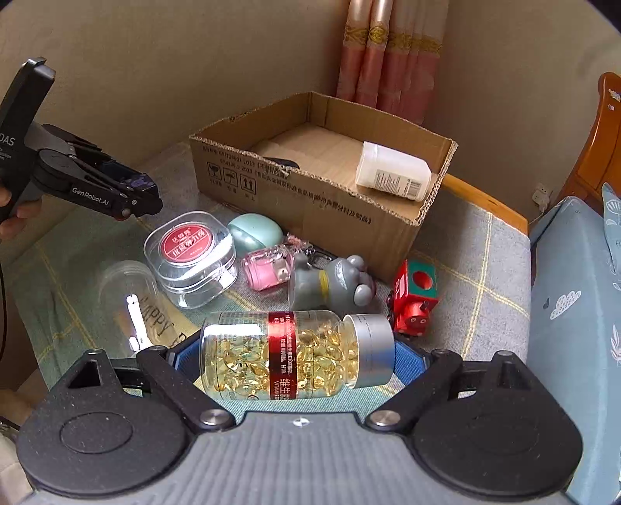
How far is the red lid at (190, 253) from where the picture was taken? Report lengths in cm. 22.8
Estimate the distance from the camera to the box at (311, 194). Report lengths in cm. 24.5
For the log: distance between the pink keychain bottle at (268, 270) and the white bottle at (392, 177)? Report lengths in cm. 17.7
Is it the case that the point at (255, 37) is closer to the camera than the mint round case at (256, 233)? no
